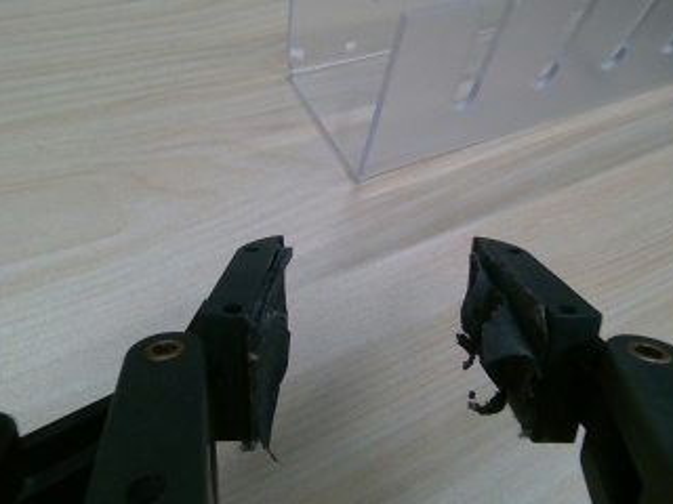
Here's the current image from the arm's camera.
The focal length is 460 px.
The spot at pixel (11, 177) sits 0.16m from the camera.
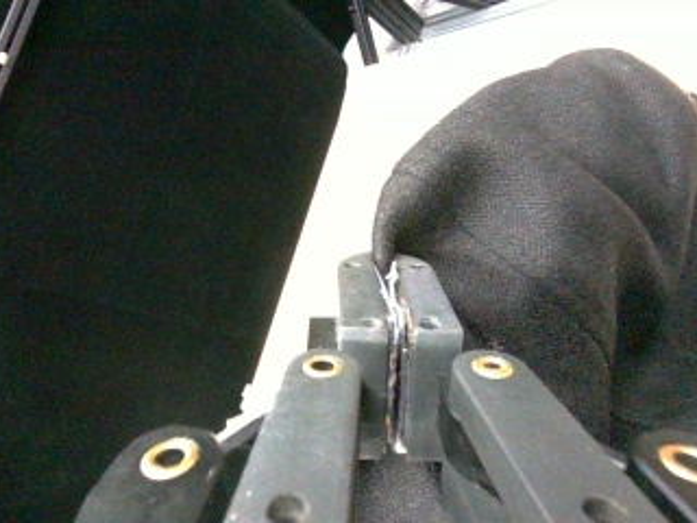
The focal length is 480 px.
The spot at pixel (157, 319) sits 1.26m from the camera.
